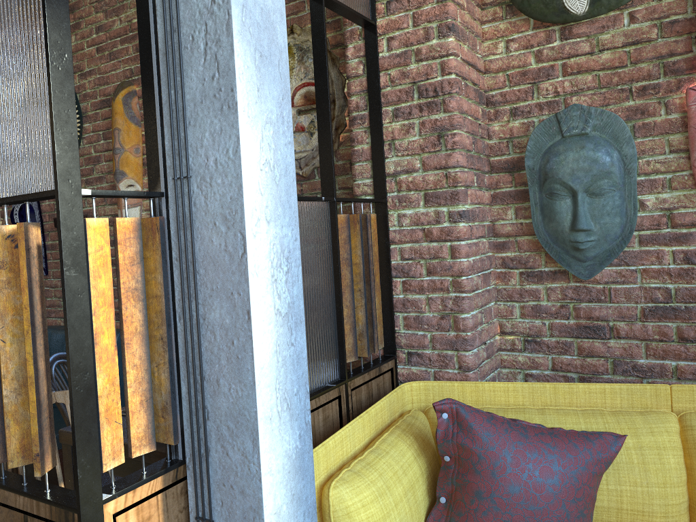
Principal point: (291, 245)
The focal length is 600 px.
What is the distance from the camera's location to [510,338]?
7.88 ft

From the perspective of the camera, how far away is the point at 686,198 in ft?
6.70

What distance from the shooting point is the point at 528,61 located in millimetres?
2305

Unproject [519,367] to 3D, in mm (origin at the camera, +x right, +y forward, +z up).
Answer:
(909, 2379, -484)

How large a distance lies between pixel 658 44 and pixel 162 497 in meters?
2.12

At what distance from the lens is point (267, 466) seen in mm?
1217

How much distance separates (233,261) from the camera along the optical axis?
121 cm

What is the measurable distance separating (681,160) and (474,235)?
72 cm

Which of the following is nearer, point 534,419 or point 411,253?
point 534,419

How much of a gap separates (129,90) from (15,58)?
7.84 feet

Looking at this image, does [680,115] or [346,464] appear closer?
[346,464]

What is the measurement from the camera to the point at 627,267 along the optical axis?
7.10 feet

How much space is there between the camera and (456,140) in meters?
2.11

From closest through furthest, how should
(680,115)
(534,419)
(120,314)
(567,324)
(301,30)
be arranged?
(120,314)
(534,419)
(680,115)
(567,324)
(301,30)

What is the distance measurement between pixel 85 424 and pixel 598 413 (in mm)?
1568

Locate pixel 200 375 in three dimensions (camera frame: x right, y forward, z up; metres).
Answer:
(-0.19, 1.28, -0.28)

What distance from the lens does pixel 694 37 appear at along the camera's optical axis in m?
2.02

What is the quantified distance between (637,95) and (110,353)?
197cm

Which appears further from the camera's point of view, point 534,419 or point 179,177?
point 534,419

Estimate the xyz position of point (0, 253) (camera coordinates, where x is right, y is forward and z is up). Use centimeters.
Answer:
(-59, 123, -2)

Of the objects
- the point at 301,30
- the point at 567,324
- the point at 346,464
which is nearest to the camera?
the point at 346,464

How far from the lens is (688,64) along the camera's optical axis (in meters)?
2.02

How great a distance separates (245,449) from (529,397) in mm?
1213
